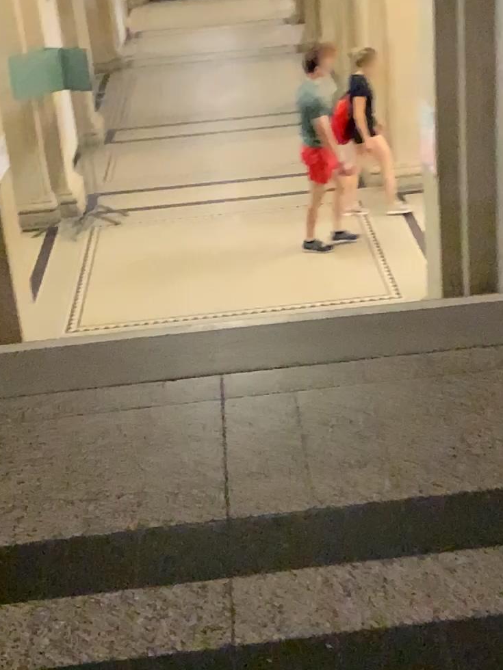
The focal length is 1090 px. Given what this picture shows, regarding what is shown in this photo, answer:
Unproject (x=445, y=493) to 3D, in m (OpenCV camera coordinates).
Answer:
(0.45, 0.37, 2.58)

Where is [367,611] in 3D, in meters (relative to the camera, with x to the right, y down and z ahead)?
(0.23, 0.55, 2.24)

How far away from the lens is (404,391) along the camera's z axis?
119 inches

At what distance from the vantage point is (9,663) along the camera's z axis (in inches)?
87.7

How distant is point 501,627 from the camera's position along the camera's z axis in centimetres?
216

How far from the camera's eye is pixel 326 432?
2867 mm

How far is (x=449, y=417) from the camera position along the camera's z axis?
287cm

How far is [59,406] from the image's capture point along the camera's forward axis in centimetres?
311

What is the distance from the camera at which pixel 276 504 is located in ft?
8.55

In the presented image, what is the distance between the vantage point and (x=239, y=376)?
316 cm

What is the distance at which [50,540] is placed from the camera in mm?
2551
